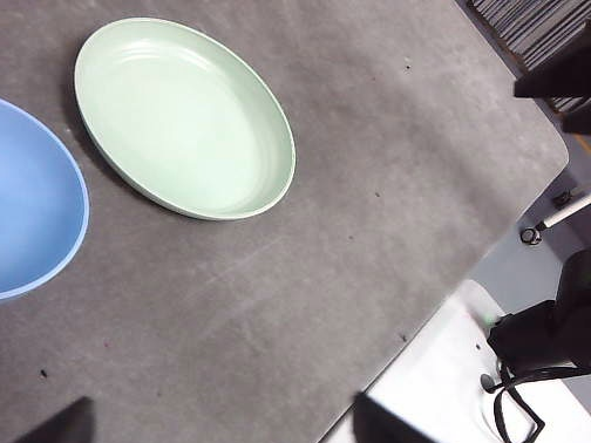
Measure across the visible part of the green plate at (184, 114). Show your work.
True size ≈ 20.0 cm
Edge pixels: (83, 45), (283, 195)
Size in the image = sqrt((283 - 83)^2 + (195 - 45)^2) = 250 px
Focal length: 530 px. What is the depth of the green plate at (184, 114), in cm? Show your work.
Depth = focal length * true size / size in the image = 530 * 20.0 / 250 = 42.4 cm
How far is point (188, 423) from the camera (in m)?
0.355
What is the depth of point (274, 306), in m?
0.433
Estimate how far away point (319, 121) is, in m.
0.570
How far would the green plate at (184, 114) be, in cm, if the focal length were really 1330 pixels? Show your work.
Depth = focal length * true size / size in the image = 1330 * 20.0 / 250 = 106.4 cm
